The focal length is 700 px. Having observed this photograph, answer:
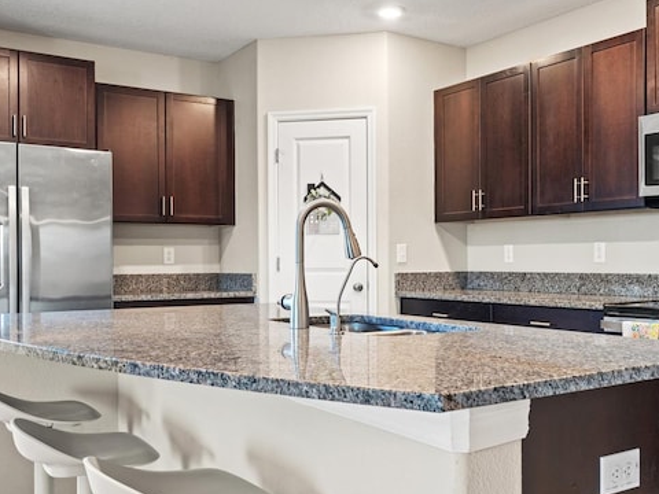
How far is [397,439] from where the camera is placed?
4.31ft

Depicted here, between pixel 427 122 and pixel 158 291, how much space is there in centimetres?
223

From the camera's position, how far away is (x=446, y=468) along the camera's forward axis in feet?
3.88

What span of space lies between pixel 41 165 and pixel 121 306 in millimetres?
1008

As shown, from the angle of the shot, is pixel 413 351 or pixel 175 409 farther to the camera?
pixel 175 409

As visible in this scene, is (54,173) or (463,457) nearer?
(463,457)

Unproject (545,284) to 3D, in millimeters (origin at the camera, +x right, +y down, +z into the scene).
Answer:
(1345, 235, 4304)

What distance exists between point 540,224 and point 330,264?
1367 millimetres

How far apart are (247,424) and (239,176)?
3263 mm

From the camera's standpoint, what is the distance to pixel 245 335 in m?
1.88

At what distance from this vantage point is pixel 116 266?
4.92m

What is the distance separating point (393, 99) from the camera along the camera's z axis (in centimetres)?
452

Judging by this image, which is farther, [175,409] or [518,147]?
[518,147]

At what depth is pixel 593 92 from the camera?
3.67 m

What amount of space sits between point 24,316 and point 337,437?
4.93ft

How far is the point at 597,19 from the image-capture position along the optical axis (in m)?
4.00

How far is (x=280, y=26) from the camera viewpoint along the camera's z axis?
443 cm

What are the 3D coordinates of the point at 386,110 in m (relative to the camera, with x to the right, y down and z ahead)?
(0.37, -0.88, 4.49)

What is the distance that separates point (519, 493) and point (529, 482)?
13cm

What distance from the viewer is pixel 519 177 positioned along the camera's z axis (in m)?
4.12

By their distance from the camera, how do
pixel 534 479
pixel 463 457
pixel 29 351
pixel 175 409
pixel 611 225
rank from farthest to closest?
pixel 611 225, pixel 175 409, pixel 29 351, pixel 534 479, pixel 463 457

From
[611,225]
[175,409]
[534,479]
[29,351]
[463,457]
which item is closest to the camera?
[463,457]

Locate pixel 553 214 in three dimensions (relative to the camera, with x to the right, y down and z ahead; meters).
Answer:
(1.28, -0.18, 3.95)
